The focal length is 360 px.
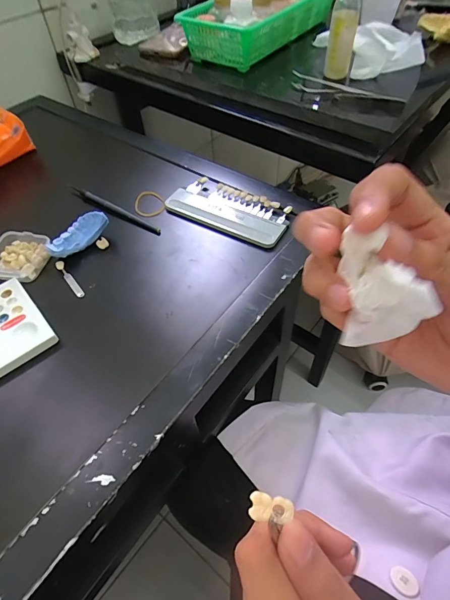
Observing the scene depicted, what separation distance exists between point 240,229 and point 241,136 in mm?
163

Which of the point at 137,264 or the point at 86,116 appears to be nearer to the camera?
the point at 137,264

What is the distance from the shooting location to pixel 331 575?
14.0cm

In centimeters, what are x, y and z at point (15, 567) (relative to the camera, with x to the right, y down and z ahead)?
(-13.2, 16.9, 23.0)

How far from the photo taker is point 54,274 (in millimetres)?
386

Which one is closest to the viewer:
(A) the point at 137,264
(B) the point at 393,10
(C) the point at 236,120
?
(A) the point at 137,264

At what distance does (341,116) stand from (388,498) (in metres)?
0.406

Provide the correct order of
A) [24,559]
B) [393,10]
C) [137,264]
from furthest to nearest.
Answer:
[393,10] → [137,264] → [24,559]

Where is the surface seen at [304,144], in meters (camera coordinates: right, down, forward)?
(0.096, -0.187, 0.438)

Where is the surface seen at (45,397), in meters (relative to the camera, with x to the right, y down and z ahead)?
(-0.152, 0.083, 0.309)

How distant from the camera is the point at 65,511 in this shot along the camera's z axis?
0.809ft

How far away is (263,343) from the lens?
1.375ft

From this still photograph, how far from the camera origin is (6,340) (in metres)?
0.323

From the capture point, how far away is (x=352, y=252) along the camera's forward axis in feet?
0.471

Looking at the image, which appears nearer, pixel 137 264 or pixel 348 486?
pixel 348 486

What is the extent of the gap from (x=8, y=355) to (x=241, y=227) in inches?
10.31

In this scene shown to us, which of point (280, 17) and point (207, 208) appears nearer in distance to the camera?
point (207, 208)

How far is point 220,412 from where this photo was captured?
41.5cm

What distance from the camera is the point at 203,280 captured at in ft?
1.219

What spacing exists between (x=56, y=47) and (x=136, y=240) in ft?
1.521

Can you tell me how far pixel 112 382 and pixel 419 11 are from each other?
0.808m

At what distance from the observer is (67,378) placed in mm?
319

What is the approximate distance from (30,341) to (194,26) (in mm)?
468
